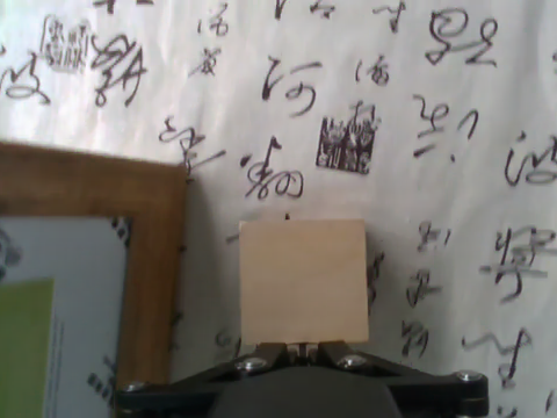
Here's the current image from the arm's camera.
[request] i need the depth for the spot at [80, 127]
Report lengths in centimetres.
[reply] Approx. 29.2cm
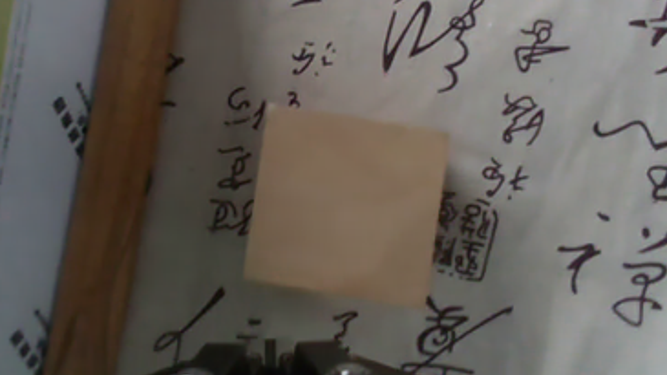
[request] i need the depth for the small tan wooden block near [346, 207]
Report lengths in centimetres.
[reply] Approx. 28.3cm
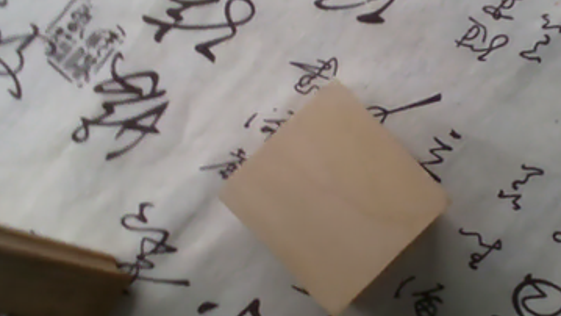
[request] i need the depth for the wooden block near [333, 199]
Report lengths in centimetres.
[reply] Approx. 24.6cm
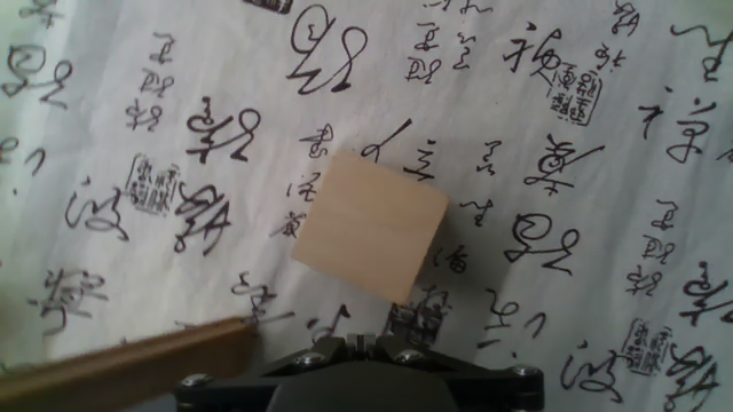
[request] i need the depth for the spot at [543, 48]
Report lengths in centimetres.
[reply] Approx. 30.6cm
